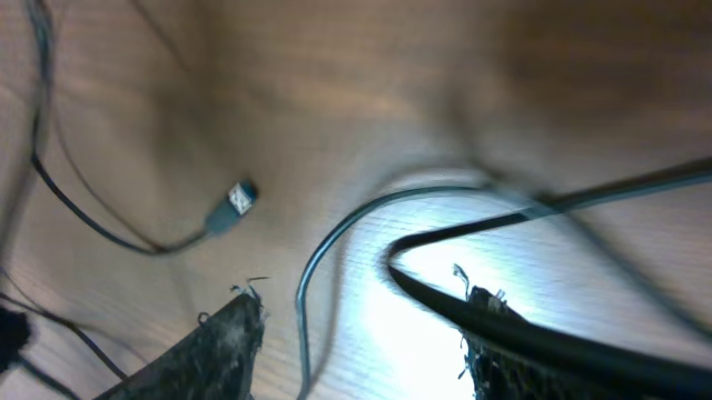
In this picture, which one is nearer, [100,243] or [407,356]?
[407,356]

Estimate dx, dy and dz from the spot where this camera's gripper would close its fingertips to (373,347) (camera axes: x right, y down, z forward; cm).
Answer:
(1.1, 4.6, 10.0)

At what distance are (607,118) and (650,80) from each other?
0.016m

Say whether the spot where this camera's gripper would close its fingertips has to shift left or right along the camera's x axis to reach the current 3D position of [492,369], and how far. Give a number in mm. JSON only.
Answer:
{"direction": "right", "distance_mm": 34}

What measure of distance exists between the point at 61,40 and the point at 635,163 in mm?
350

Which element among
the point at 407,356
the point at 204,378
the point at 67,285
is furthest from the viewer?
the point at 67,285

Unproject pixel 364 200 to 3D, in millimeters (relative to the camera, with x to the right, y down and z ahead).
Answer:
(6, 1, 178)

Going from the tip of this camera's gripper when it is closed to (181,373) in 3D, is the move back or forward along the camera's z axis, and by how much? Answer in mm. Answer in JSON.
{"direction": "back", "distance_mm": 40}

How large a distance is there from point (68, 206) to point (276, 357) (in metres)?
0.224

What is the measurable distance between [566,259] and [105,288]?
0.339m

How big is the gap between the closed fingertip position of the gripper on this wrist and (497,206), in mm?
89

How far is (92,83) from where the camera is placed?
25.1cm

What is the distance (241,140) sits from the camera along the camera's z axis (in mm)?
204

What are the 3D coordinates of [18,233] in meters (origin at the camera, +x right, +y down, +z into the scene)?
(-0.328, 0.035, 0.350)

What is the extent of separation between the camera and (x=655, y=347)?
5.39 inches

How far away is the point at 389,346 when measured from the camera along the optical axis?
0.622 ft

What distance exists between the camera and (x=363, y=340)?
0.196 m

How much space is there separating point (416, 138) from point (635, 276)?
3.93 inches

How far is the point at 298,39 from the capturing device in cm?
17.5

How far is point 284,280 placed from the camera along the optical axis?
21.2 cm

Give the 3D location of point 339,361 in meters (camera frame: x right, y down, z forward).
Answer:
(-0.007, 0.094, 0.207)

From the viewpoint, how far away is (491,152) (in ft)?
0.486

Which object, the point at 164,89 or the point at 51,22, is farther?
the point at 51,22

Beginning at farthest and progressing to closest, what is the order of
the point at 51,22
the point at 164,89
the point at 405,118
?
the point at 51,22
the point at 164,89
the point at 405,118

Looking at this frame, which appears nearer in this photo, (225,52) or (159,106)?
(225,52)

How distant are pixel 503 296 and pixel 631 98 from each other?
9.0cm

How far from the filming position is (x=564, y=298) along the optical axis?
0.147 m
